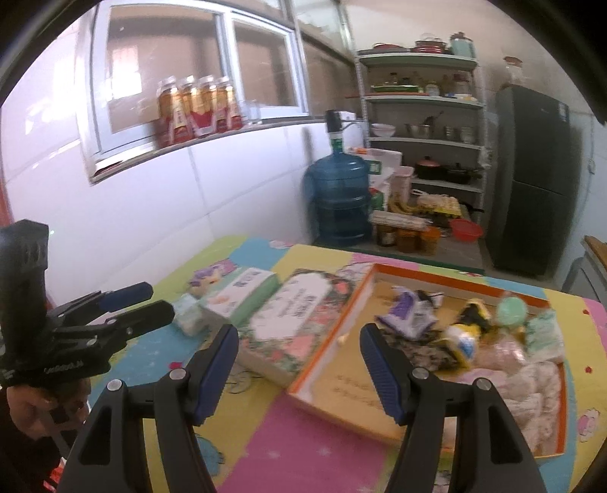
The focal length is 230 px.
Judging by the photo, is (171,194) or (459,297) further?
(171,194)

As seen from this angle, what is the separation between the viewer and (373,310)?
29.8 cm

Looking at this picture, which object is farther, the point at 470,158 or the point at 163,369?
the point at 470,158

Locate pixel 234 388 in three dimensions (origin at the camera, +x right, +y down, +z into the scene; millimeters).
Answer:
(-76, 141, 230)

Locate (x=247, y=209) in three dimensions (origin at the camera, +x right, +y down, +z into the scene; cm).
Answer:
(-16.9, -17.4, 70.7)

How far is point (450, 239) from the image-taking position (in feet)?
3.097

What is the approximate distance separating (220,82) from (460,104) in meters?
1.780

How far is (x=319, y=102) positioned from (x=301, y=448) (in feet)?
5.428

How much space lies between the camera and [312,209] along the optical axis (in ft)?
3.555

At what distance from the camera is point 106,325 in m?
0.106

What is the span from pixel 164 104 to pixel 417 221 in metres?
0.975

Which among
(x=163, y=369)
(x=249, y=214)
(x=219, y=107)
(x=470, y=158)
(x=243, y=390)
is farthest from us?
(x=470, y=158)

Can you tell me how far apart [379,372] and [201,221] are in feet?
1.913

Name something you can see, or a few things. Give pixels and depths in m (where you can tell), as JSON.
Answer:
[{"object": "round green puff", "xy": [512, 309]}, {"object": "purple packet", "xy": [402, 317], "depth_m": 0.223}, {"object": "orange tray", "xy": [326, 374], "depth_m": 0.227}]

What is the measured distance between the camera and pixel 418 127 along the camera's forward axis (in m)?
1.477

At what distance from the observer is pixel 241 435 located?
180 millimetres

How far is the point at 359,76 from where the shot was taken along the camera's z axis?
4.366 feet

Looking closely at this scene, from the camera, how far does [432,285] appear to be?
295 millimetres
